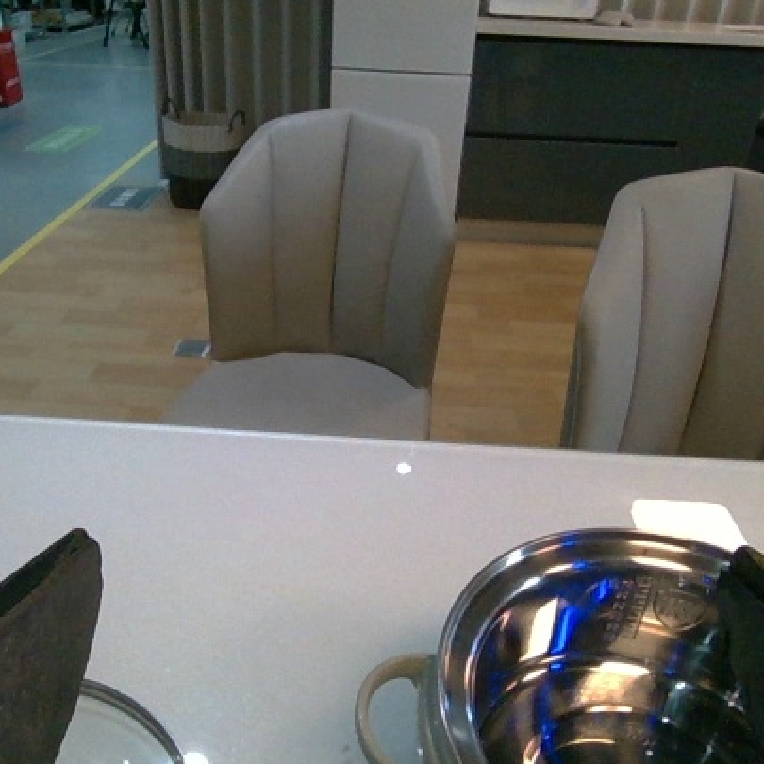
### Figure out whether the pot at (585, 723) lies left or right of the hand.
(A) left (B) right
B

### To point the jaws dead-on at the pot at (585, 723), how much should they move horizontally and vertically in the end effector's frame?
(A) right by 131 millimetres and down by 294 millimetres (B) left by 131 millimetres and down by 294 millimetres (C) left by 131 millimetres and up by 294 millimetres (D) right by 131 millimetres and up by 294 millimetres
A

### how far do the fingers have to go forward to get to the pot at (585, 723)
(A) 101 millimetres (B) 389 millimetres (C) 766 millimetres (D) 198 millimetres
D

